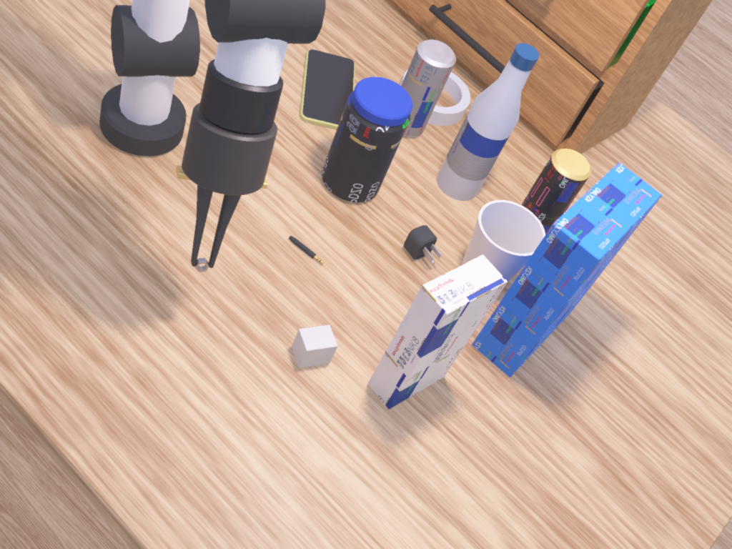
farther target (the block at (314, 346), the bottle at (486, 129)) ... the bottle
the box at (565, 267) camera distance ... 98 cm
the plug at (304, 249) depth (from camera) ... 114 cm
camera-to-point at (106, 21) distance ... 129 cm
estimated depth of the point at (373, 285) ... 114 cm
the point at (538, 116) depth (from camera) ... 138 cm
depth at the point at (335, 172) ... 118 cm
